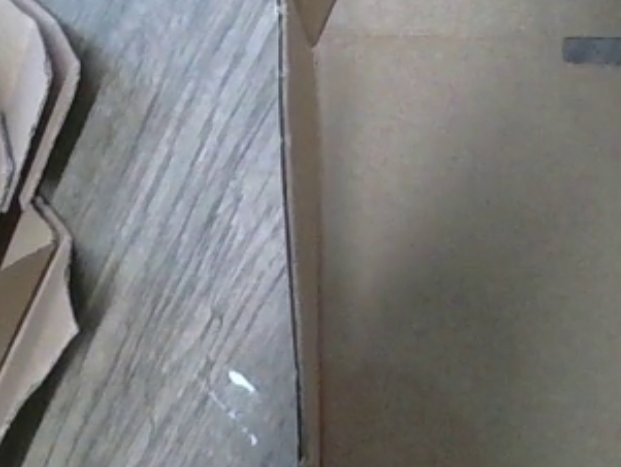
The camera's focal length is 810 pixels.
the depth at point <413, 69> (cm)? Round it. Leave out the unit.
13
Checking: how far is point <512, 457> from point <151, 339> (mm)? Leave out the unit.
168
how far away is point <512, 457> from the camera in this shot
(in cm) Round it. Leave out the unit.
12
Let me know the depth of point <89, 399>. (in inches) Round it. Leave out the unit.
11
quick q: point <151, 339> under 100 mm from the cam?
nope
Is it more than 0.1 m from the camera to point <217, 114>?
yep
